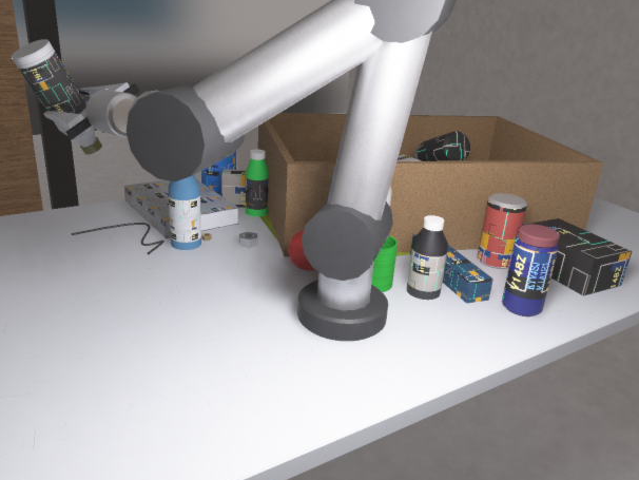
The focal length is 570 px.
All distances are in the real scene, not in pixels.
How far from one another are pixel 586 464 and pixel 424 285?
131.4 cm

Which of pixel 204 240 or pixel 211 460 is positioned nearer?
pixel 211 460

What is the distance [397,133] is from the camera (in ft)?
2.274

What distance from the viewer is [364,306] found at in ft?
2.635

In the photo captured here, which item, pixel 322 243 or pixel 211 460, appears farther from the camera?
pixel 322 243

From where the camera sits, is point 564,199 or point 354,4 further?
point 564,199

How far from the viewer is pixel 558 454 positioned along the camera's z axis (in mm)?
1852

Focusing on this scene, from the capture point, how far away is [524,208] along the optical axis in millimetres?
982

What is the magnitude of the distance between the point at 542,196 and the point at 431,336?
1.420ft

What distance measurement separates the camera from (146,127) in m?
0.638

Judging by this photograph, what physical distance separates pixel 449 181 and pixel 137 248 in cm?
56.5

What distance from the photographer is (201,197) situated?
1165 mm

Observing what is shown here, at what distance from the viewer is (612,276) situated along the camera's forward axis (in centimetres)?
96.5

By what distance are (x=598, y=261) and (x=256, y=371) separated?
585mm

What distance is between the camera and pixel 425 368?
73.9 cm

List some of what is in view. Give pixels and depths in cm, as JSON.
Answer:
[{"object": "bottle", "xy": [256, 185], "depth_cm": 115.3}, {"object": "box", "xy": [586, 258], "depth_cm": 93.1}, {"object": "jar", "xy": [530, 270], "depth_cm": 83.9}]

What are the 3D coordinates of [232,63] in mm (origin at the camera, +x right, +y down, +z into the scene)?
(-99, -199, 652)

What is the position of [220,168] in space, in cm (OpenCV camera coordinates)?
(-21.2, -15.4, 123.6)
